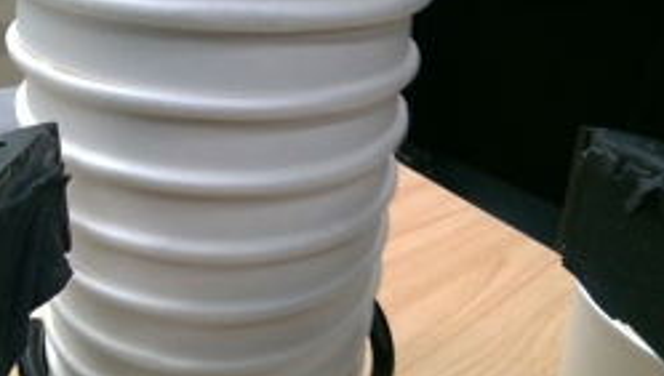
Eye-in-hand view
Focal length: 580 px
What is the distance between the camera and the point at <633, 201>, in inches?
3.5 inches
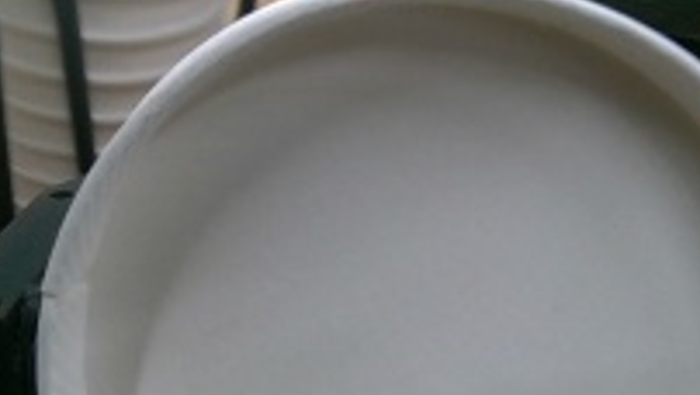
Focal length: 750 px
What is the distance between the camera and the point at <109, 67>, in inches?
8.5 inches
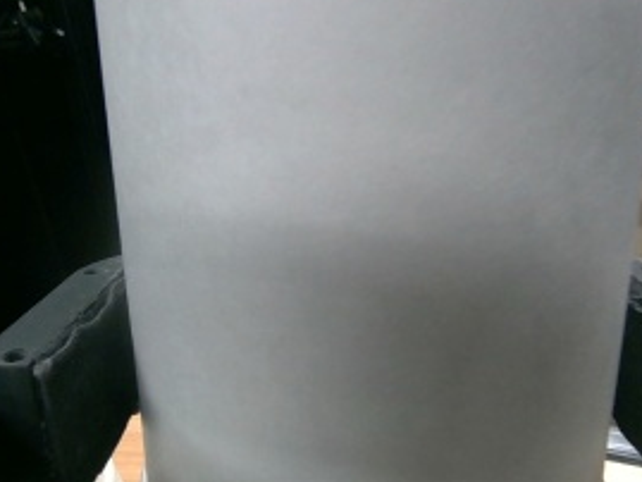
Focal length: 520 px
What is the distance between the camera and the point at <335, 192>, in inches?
2.0 inches
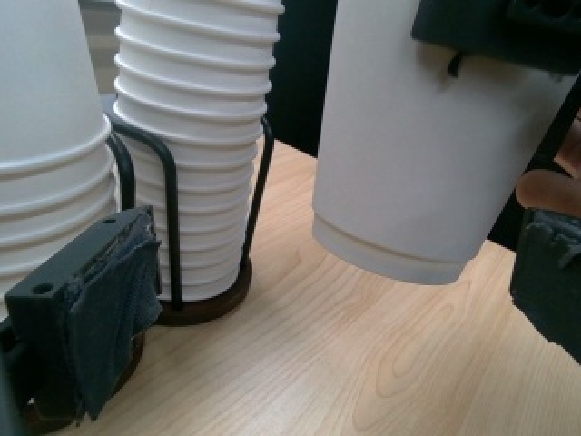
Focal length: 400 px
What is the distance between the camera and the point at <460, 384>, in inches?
10.4 inches
